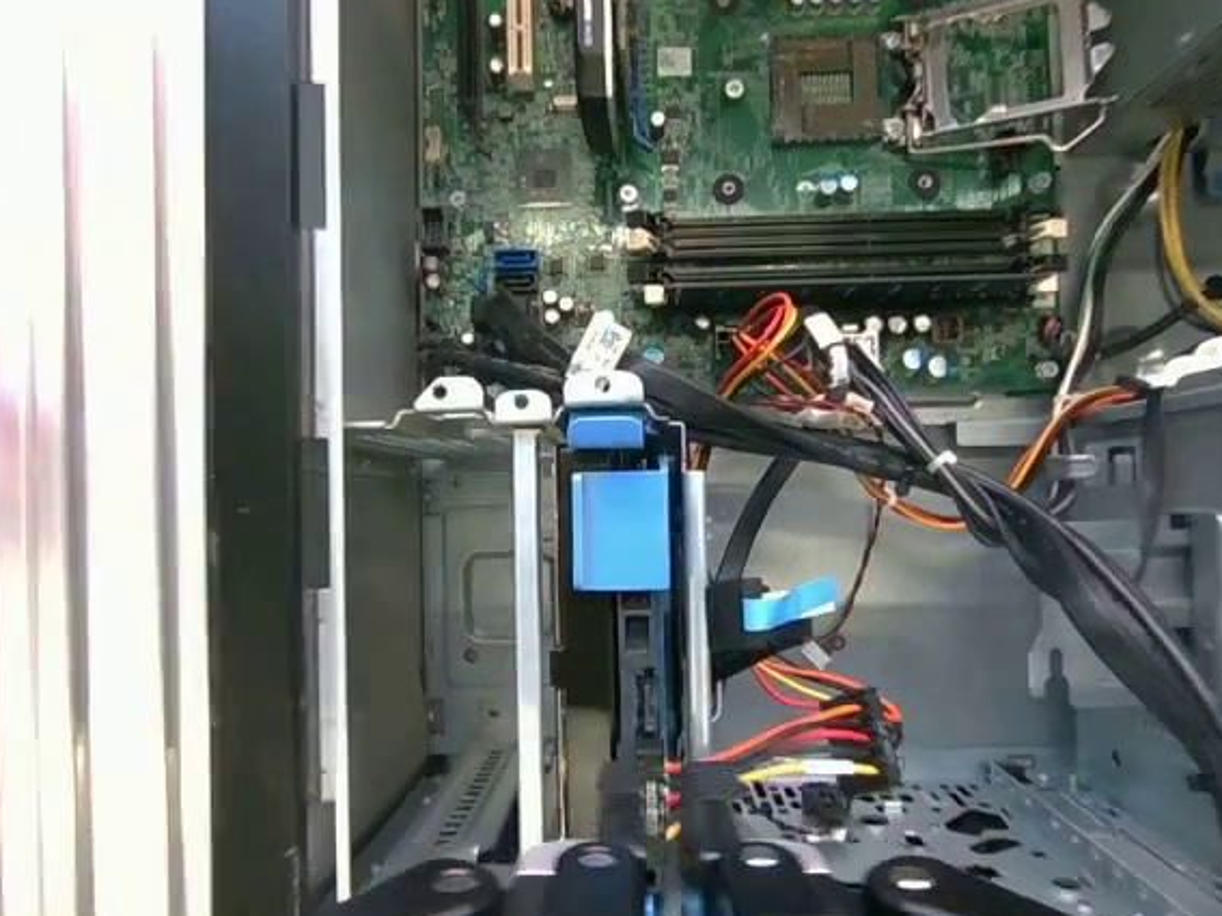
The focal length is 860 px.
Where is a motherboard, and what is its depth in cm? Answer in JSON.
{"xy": [662, 128], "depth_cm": 32.8}
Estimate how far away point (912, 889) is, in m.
0.106
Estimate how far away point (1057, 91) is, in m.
0.310
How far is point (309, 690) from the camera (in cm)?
17.7
